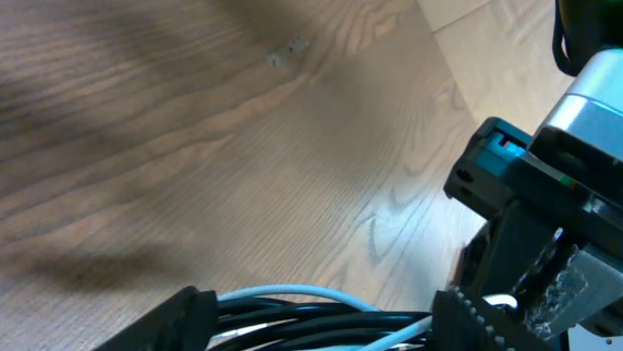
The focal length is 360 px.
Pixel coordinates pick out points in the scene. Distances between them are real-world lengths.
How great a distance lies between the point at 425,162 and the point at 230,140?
380 mm

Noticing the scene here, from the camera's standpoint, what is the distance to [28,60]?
9.05 inches

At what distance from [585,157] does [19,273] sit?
265mm

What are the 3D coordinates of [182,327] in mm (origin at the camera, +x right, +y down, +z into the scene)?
(-30, 35, 82)

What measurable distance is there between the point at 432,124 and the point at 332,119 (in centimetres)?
29.9

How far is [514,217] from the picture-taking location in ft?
0.425

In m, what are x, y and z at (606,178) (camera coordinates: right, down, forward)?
(0.087, 0.001, 0.100)

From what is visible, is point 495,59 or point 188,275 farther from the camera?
point 495,59

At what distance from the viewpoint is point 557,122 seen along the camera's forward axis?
0.088 metres

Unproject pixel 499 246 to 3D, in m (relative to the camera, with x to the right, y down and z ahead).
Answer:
(0.070, 0.027, 0.128)

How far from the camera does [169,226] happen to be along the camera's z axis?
26.3cm

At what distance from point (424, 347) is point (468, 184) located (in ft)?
0.233

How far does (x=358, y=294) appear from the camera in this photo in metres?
0.389

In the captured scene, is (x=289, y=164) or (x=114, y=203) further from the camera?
(x=289, y=164)

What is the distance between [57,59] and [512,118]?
84.8cm

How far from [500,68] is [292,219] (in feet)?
2.166

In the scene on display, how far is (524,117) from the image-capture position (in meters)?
0.786

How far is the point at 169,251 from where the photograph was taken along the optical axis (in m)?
0.258

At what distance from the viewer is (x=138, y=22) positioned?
29.0 cm

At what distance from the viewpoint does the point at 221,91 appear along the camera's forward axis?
33.0 centimetres

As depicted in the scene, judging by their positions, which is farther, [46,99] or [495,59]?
[495,59]

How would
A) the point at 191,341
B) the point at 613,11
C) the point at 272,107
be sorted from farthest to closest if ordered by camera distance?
the point at 272,107 → the point at 613,11 → the point at 191,341

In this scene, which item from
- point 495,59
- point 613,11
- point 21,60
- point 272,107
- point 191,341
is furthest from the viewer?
point 495,59
